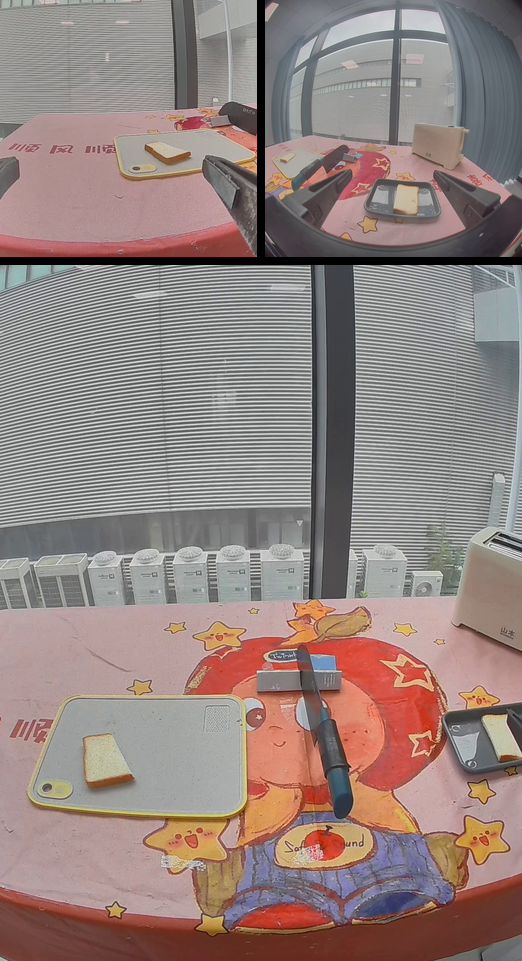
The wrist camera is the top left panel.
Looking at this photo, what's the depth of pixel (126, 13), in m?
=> 0.998 m
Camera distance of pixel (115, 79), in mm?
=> 1106 mm
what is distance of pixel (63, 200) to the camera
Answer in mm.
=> 262 mm
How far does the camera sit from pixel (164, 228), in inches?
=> 8.6 in
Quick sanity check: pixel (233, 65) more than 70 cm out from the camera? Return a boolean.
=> true
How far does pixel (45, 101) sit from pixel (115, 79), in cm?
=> 42.9 cm
